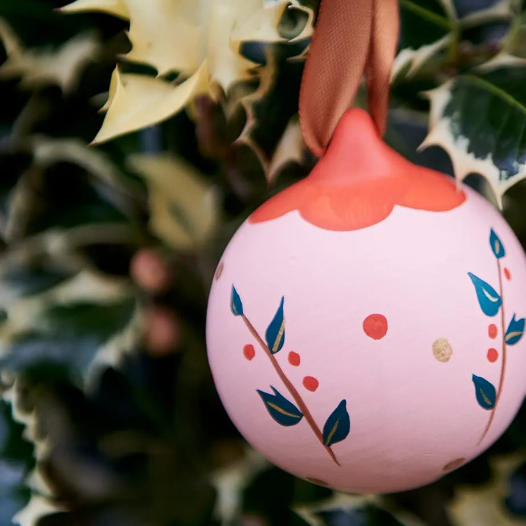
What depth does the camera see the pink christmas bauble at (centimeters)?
That's 32.0 centimetres.
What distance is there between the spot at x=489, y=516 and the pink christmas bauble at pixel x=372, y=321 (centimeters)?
About 13.9 centimetres.
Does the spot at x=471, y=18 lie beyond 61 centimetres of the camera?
No
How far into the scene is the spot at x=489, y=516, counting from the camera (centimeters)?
44.0 centimetres.
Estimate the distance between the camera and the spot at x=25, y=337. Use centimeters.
43.0 centimetres.
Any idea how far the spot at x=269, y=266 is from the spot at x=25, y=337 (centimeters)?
It's about 12.9 centimetres.
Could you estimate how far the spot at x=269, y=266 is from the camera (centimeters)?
Approximately 33.0 centimetres.
